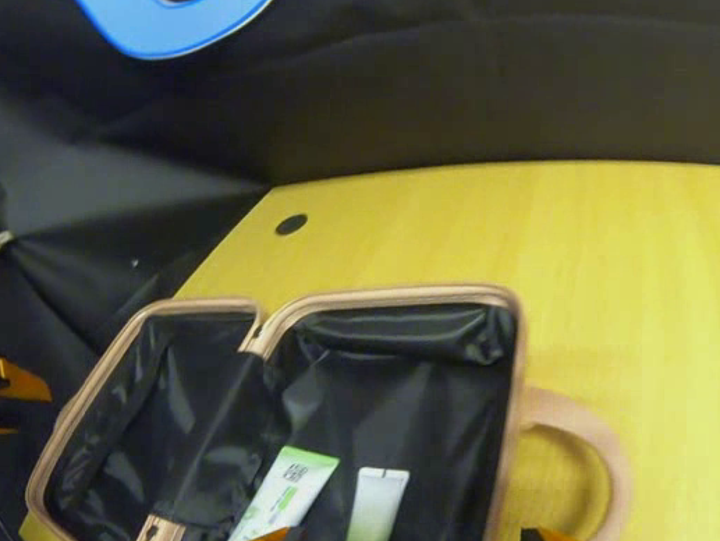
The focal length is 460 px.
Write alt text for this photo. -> An open case with a black lining holds two tubes on a yellowish wooden table.
What's the distance to the pale green tube at (x=368, y=534) from the camera position in cm? -> ~23.0 cm
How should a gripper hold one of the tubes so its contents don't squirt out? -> Gently, without squeezing hard.
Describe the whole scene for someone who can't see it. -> A small hard case with a pinkish rim and a curved handle lies open on a light wooden table, with two squeeze tubes inside its dark lining. The table has a round black spot near its far corner. Black material covers the background, and part of a blue object shows at the top left.
Estimate the distance between the camera and the surface at (x=435, y=481). Give it in cm. -> ~25.0 cm
